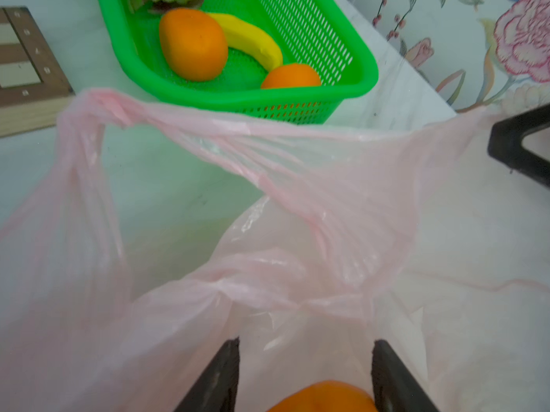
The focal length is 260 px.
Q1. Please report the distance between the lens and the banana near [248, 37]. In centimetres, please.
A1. 36.5

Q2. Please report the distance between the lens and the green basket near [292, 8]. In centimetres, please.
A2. 38.8

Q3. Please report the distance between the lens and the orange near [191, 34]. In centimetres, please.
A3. 29.1

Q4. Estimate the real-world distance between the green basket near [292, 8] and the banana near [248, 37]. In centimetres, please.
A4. 8.4

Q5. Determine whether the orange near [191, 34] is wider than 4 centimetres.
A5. yes

